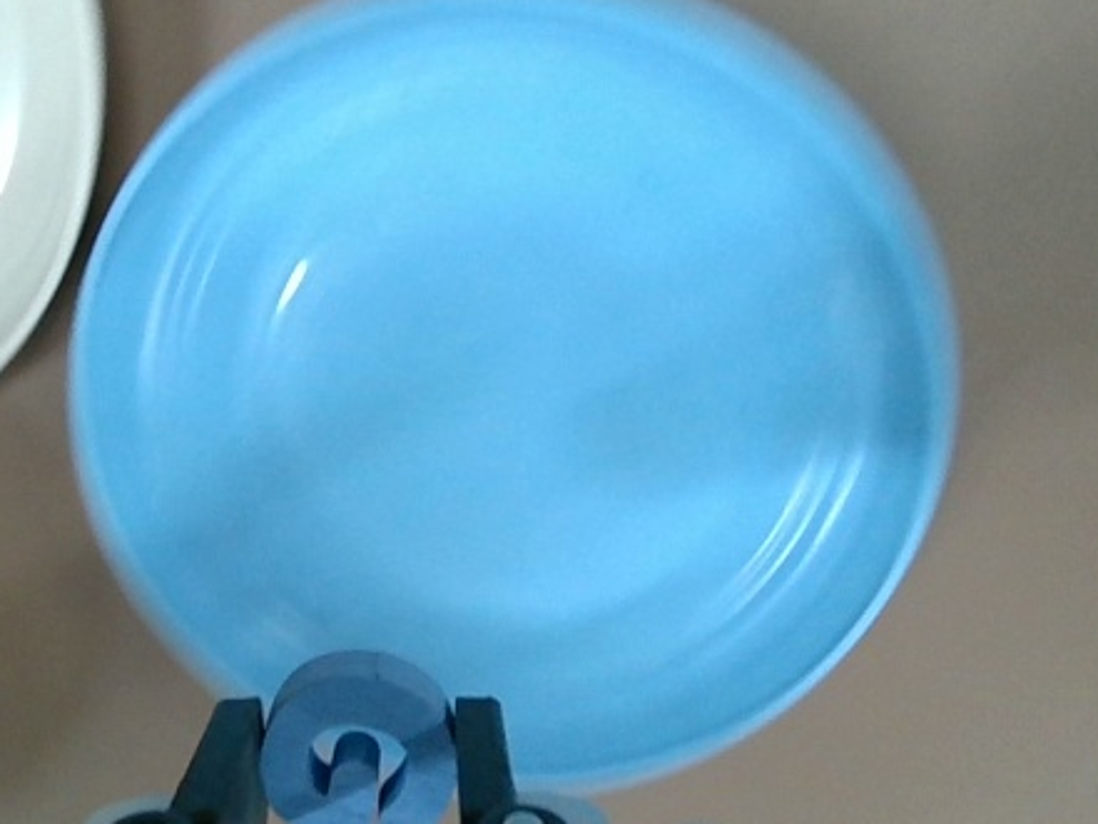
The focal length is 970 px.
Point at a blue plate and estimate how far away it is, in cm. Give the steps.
Pixel: (519, 359)
Opposite edges: (103, 237), (939, 483)
Size in the image = sqrt((939 - 103)^2 + (483 - 237)^2) = 871 px
True size: about 19.5 cm
Distance = focal length * true size / size in the image = 970 * 19.5 / 871 = 21.7 cm
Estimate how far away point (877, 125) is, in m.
0.211
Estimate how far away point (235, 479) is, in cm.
24.5
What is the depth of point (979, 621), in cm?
25.0
